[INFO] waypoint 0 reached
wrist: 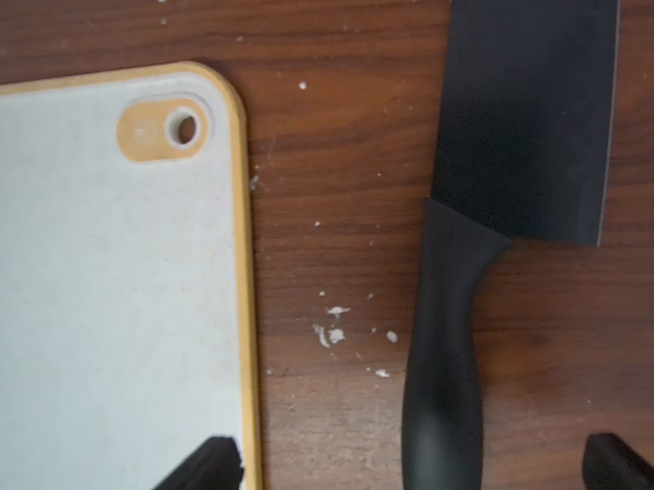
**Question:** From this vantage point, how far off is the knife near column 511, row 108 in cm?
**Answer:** 13.7

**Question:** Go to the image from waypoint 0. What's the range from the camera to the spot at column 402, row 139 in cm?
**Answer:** 15.2

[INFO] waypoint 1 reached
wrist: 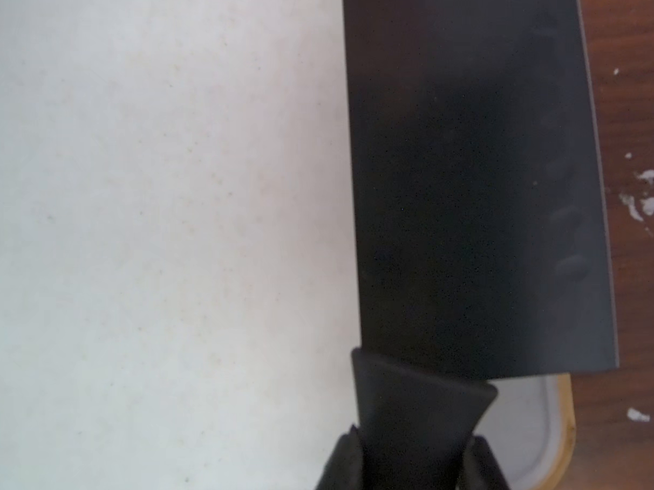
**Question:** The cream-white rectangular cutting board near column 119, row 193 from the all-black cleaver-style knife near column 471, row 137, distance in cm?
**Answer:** 13.5

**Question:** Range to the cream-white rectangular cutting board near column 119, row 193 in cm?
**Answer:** 15.8

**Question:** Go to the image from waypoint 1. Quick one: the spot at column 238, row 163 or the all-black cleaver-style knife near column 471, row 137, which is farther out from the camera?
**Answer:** spot at column 238, row 163

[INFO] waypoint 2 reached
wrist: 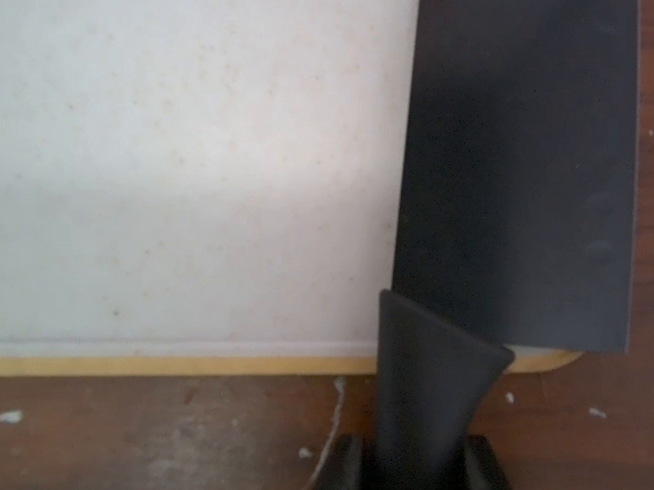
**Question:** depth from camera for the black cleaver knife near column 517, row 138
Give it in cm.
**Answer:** 9.7

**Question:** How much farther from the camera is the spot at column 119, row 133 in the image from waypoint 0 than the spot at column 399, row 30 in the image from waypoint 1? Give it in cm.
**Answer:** 8.5

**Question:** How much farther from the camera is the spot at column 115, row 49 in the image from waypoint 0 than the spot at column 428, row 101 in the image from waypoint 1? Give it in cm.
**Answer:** 9.4

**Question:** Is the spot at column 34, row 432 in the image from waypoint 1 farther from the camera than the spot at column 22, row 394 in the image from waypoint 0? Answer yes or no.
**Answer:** No

